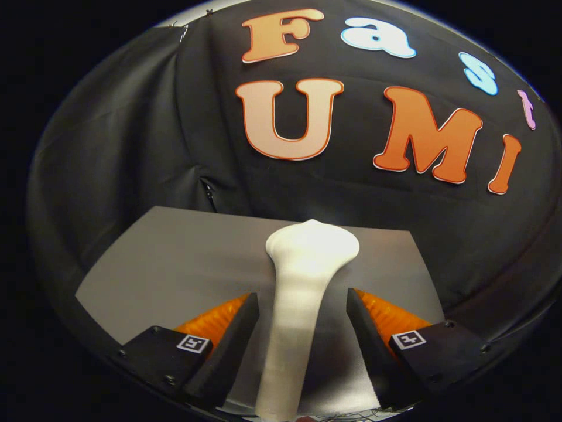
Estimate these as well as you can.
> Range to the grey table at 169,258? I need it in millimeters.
235
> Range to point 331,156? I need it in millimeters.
593
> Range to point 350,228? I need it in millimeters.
290
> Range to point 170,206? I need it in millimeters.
696
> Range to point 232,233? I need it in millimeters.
285
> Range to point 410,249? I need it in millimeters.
242
